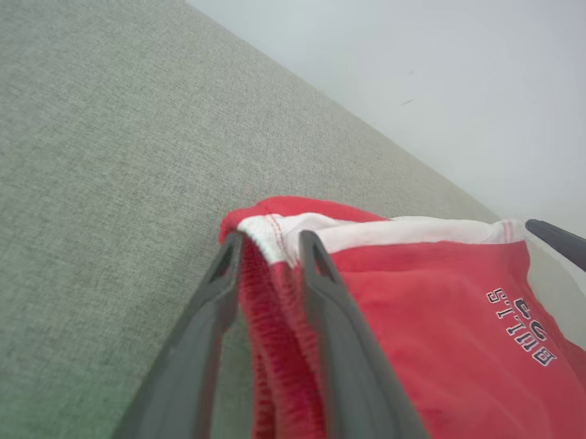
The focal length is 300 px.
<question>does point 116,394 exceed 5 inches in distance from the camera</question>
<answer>no</answer>
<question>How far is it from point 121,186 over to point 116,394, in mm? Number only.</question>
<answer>83</answer>
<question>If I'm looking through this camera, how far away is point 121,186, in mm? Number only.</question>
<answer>125</answer>
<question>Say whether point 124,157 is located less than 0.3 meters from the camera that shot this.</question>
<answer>yes</answer>
